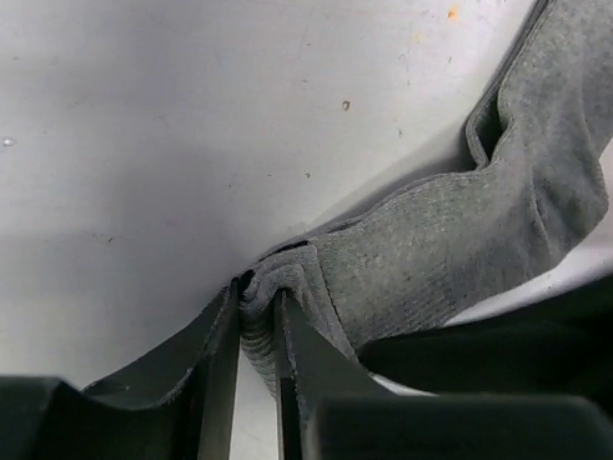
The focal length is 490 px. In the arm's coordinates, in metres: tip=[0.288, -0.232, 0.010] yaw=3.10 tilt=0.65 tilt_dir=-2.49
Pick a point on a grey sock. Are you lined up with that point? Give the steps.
Grey sock: pixel (456, 239)
Going straight down, the gripper lands at: (251, 292)
Error right in the image ≈ 0.082 m
Error up in the image ≈ 0.000 m
Image right, in the arm's axes = (cos(yaw), sin(yaw)) = (cos(3.10), sin(3.10)) = (-0.999, 0.042)
Image up, in the arm's axes = (-sin(yaw), cos(yaw)) = (-0.042, -0.999)
Move = error right × image right + error up × image up = 0.082 × (-0.999, 0.042) + 0.000 × (-0.042, -0.999) = (-0.082, 0.003) m
Goal = tip + move = (0.288, -0.232) + (-0.082, 0.003) = (0.206, -0.229) m
Distance to move = √((-0.082)² + 0.003²) = 0.082 m
Lined up (within 0.02 m)? 0.082 ≥ 0.02, so no
